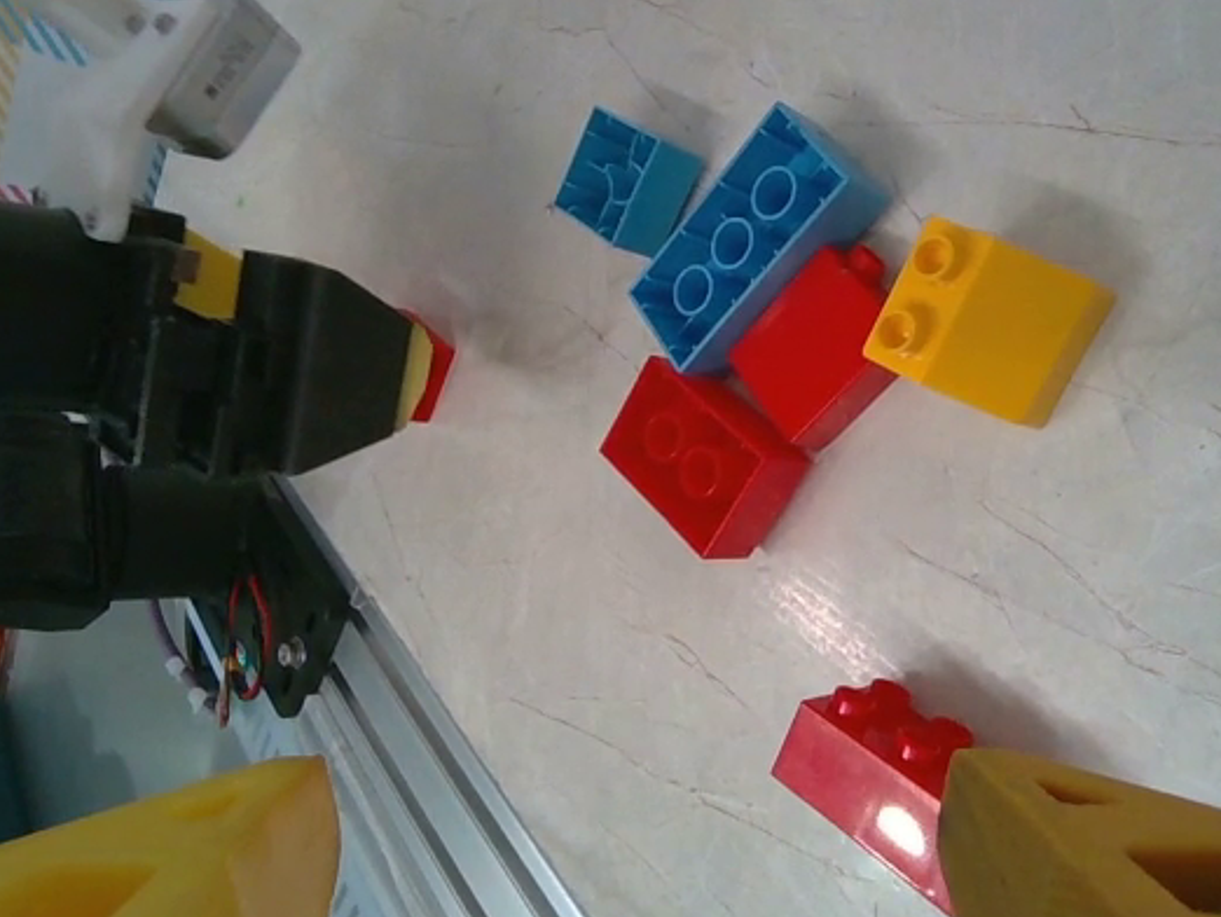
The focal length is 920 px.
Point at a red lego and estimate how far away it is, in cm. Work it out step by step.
Location: (686, 443)
Opposite edges: (629, 394), (773, 524)
Span in pixels = √((773 − 629)² + (524 − 394)²) = 194 px
Real span ≈ 5.2 cm
Distance from the camera = focal length × real span ÷ span in pixels = 920 × 5.2 ÷ 194 = 24.7 cm
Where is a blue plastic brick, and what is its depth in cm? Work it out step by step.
Location: (789, 197)
Opposite edges: (655, 333), (839, 150)
Span in pixels = √((839 − 655)² + (333 − 150)²) = 260 px
Real span ≈ 6.5 cm
Distance from the camera = focal length × real span ÷ span in pixels = 920 × 6.5 ÷ 260 = 23.0 cm
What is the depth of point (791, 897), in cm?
23.3
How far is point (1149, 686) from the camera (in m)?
0.179
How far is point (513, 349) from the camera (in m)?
0.325
